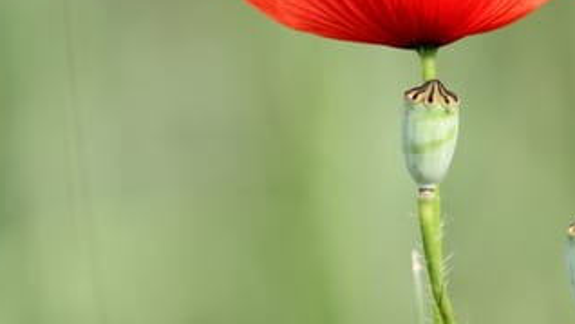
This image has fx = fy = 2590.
Q1. How much jaw opening does the green seed pod at column 429, row 131 require? Give it in centimeters.
A1. Roughly 0.8 cm.

Q2. distance from camera to the green seed pod at column 429, row 131? Give it in centimeters.
A2. Roughly 38.2 cm.

Q3. Need to know how long the green seed pod at column 429, row 131 is before moving on. Give it in centimeters.
A3. Roughly 1.6 cm.

